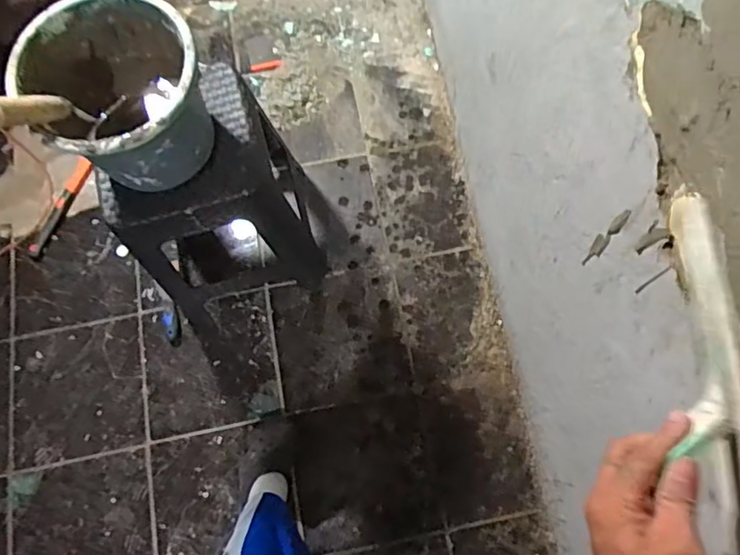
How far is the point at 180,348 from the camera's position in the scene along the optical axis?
1.333 m

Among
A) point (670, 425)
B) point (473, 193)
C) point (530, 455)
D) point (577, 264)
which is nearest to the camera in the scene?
point (670, 425)

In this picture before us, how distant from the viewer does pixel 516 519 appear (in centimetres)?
119.3

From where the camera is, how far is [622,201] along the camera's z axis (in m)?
0.594

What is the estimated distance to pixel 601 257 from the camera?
2.270 ft

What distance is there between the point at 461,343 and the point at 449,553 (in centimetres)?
44.7

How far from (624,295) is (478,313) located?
685mm

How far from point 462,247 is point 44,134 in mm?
914

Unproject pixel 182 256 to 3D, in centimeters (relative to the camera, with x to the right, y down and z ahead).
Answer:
(-45.5, -5.3, 138.8)

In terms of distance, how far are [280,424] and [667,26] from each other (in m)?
1.067

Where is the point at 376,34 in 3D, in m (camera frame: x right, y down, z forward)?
(0.020, -0.680, 1.567)

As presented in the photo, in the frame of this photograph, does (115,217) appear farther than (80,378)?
No

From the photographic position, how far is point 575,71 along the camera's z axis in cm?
64.3

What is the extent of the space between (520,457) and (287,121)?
1.005 meters

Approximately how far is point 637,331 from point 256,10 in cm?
140.7

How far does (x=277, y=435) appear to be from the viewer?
4.096ft

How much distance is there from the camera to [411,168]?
1444 mm

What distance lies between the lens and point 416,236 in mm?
1385

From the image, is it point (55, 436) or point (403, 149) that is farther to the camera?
point (403, 149)

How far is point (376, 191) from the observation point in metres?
1.427

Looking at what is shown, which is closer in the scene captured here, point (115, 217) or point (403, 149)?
point (115, 217)

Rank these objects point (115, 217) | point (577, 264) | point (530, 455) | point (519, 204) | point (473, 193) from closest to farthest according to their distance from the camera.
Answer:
point (577, 264) → point (115, 217) → point (519, 204) → point (530, 455) → point (473, 193)

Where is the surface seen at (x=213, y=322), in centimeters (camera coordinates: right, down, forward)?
(-36.8, 10.7, 134.6)
